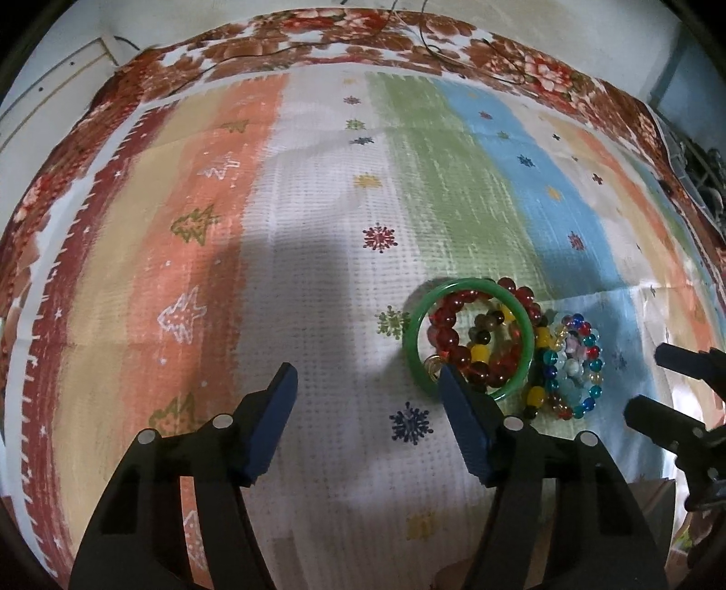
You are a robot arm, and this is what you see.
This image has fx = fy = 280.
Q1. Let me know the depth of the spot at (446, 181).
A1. 220 mm

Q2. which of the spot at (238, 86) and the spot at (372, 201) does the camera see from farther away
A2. the spot at (238, 86)

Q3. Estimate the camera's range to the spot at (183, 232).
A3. 172 mm

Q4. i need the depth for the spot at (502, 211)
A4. 211 mm

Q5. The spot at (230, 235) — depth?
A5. 173 mm

